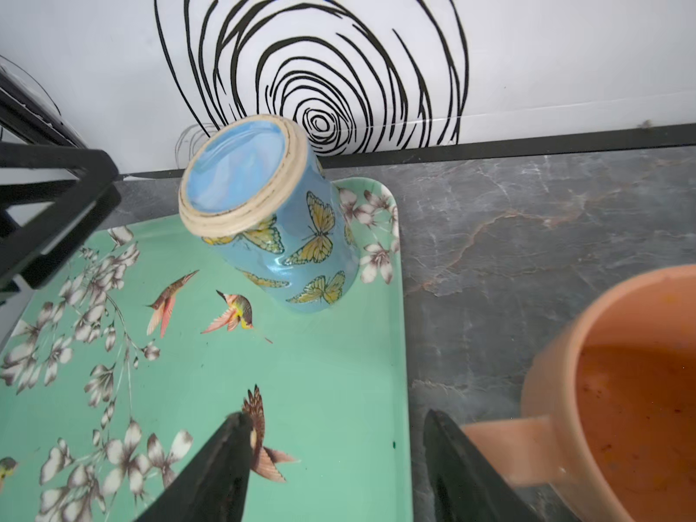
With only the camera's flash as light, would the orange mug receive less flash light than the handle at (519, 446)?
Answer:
Yes.
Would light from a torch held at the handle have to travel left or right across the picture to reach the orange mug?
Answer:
Right.
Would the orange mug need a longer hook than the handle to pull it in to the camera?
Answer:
Yes.
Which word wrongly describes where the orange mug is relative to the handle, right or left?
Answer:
Left.
